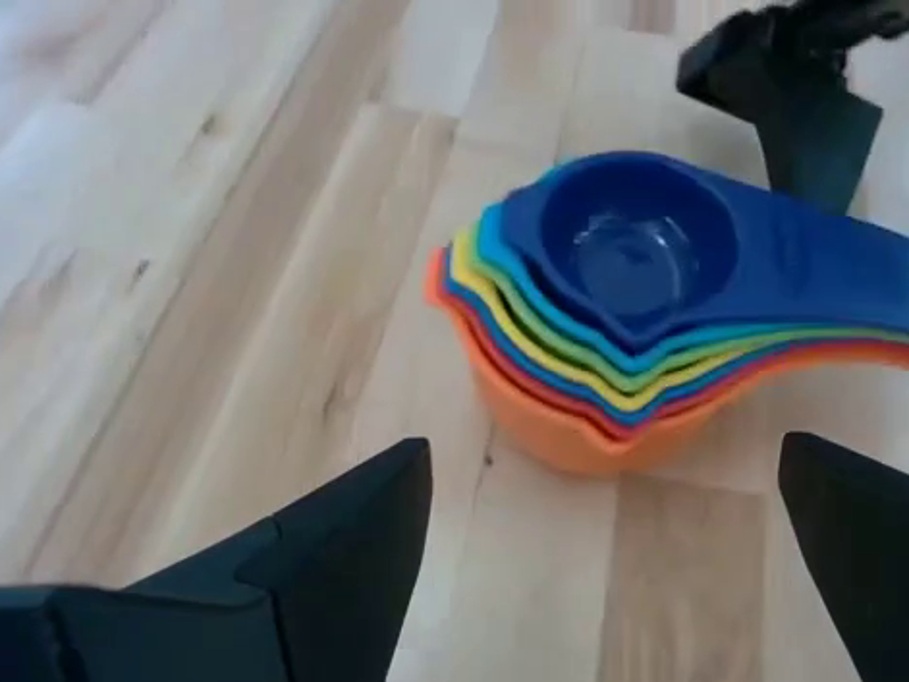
Query: Is the dark blue cup @ [630, 240] beyond where the jaws end up after a 2 in advance along their pointing direction? Yes or no?
Result: yes
Query: Is the tool tip left of the dark blue cup @ [630, 240]? Yes or no?
Result: yes
